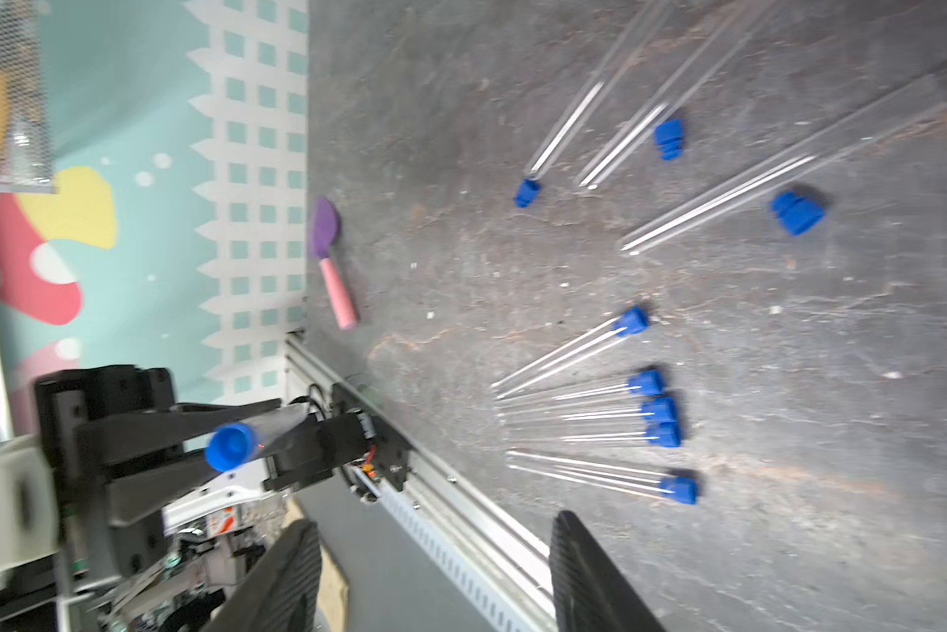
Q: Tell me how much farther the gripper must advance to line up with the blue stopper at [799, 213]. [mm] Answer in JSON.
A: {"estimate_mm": 151}
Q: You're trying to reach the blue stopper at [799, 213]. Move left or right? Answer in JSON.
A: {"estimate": "right"}
